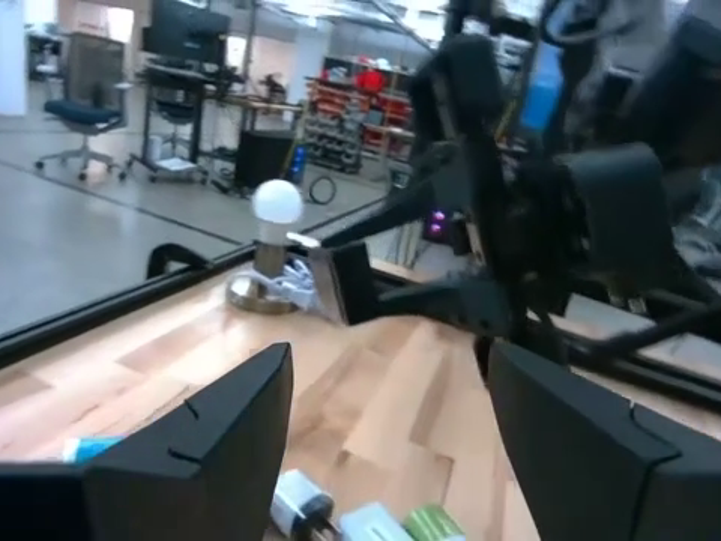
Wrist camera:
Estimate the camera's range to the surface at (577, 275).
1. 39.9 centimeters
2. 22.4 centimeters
2.
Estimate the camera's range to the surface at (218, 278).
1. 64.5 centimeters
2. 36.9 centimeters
1.
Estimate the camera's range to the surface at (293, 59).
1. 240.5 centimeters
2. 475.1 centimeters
2.
